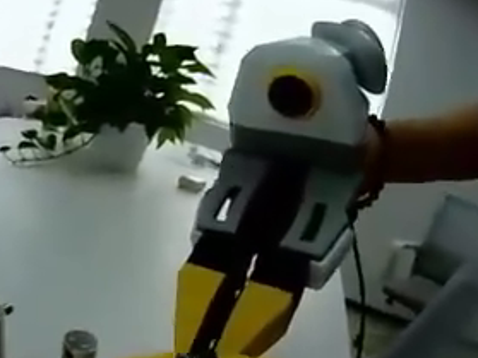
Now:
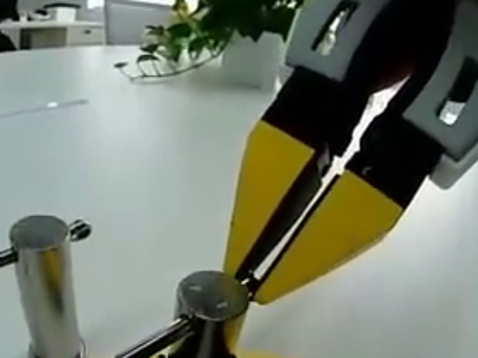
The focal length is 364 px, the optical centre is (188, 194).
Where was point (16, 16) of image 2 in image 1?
out of view
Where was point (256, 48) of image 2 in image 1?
[121, 137]
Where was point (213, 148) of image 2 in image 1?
[80, 236]
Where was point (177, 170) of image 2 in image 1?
[53, 256]
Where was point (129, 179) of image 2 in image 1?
[18, 264]
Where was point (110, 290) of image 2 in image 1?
[16, 345]
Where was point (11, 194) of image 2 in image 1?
out of view
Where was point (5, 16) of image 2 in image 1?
out of view
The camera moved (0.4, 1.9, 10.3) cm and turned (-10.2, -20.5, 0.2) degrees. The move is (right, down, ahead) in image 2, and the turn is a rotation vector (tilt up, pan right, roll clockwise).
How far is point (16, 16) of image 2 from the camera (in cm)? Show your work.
Match in image 1: out of view, so can't triangulate
Depth ≈ 318.2 cm
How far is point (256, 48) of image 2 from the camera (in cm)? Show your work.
Match in image 1: (121, 137)
Lens distortion: too large to triangulate
Depth ≈ 68.4 cm
